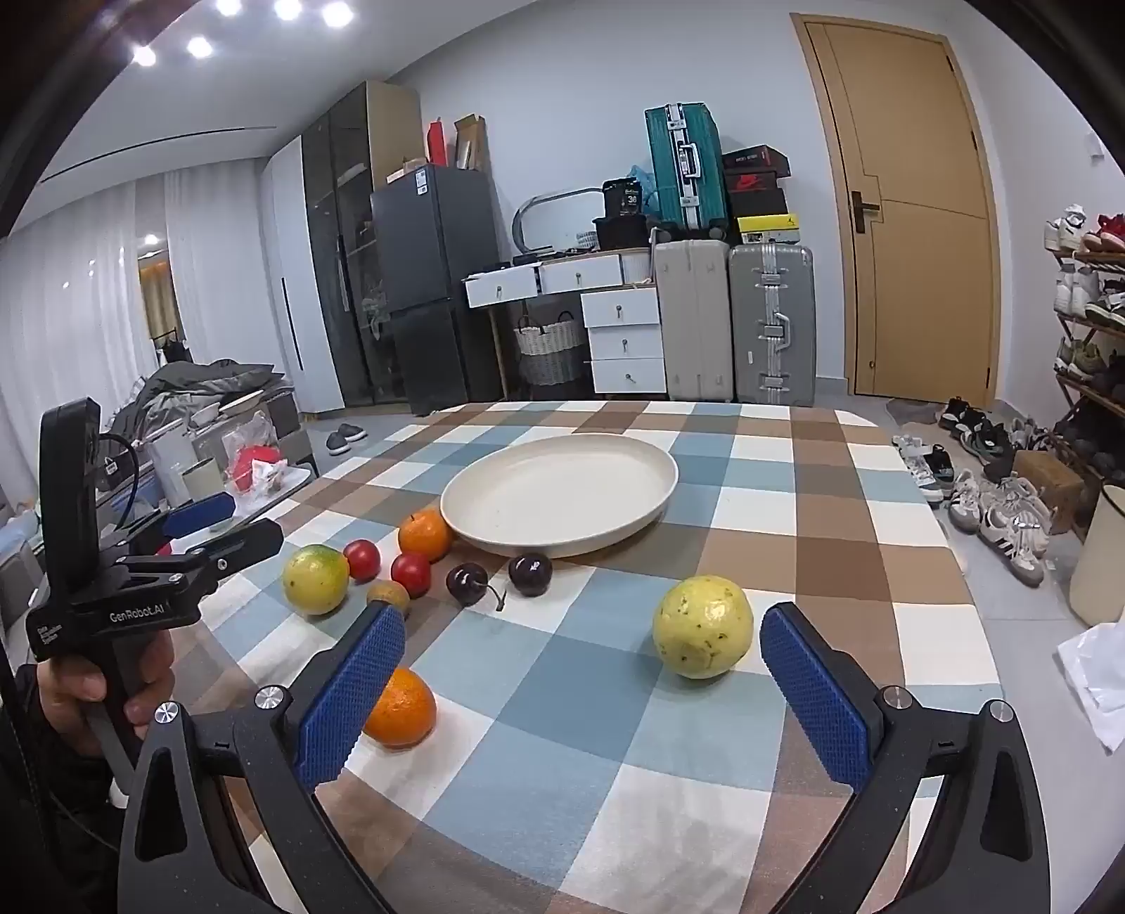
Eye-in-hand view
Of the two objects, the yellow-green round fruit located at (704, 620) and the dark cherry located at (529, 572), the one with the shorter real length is the dark cherry.
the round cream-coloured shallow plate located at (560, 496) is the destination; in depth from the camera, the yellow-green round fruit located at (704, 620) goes farther
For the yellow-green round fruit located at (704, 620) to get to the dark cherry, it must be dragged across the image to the left.
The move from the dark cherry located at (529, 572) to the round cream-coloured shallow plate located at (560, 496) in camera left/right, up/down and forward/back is 0.02m to the right, 0.05m up and 0.14m forward.
